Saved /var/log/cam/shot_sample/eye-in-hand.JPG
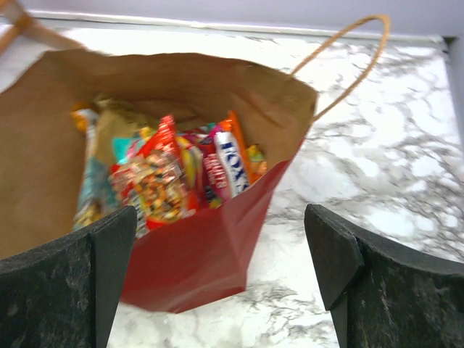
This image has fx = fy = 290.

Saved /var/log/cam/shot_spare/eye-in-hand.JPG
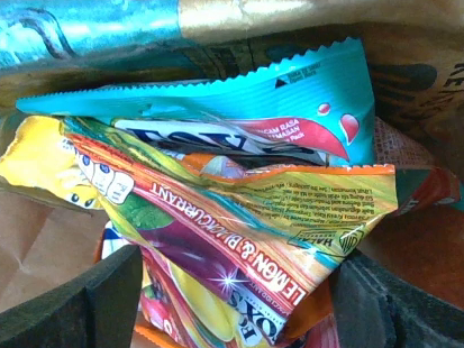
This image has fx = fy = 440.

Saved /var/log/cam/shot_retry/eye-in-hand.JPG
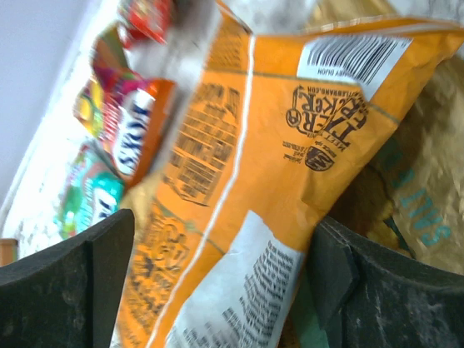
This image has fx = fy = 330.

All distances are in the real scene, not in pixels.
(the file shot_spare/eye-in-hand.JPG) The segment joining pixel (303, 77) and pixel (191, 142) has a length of 4.4 centimeters.
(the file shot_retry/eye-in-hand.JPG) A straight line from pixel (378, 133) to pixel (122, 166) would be 27.4 centimeters long.
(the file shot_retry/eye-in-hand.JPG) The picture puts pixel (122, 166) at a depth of 34.0 centimeters.
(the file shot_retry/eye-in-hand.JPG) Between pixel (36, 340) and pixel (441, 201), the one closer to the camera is pixel (36, 340).
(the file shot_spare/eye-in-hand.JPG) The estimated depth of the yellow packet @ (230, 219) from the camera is 12.7 centimeters.
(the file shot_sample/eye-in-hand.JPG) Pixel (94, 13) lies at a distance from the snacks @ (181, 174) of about 56.8 centimeters.
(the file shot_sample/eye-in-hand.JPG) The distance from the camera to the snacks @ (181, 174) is 26.2 centimeters.
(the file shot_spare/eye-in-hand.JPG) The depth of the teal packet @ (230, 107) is 10.8 centimeters.
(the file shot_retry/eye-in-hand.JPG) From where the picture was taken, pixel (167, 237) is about 20.9 centimeters away.
